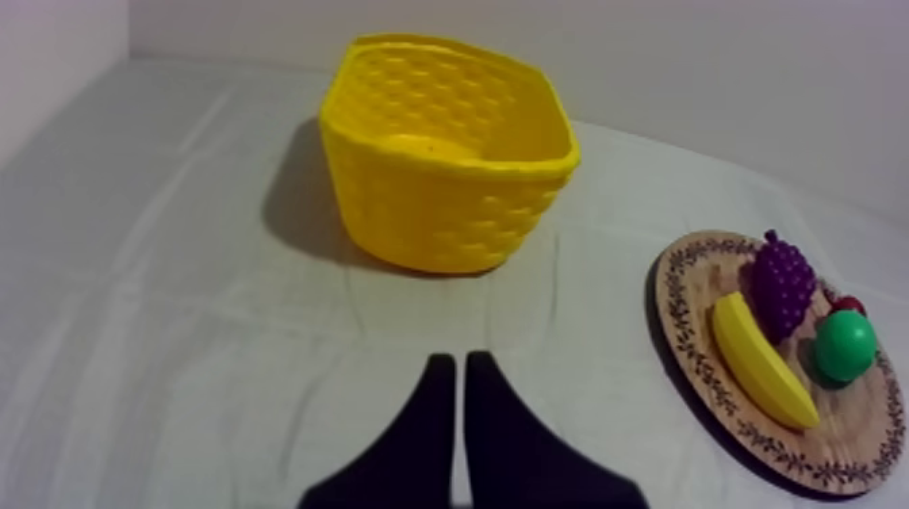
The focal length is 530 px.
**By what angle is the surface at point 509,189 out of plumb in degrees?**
8 degrees

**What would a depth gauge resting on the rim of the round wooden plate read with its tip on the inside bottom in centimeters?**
1.2 cm

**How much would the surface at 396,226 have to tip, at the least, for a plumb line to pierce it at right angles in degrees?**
81 degrees

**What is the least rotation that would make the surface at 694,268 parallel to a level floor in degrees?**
6 degrees

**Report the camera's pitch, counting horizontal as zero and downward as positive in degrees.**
41 degrees

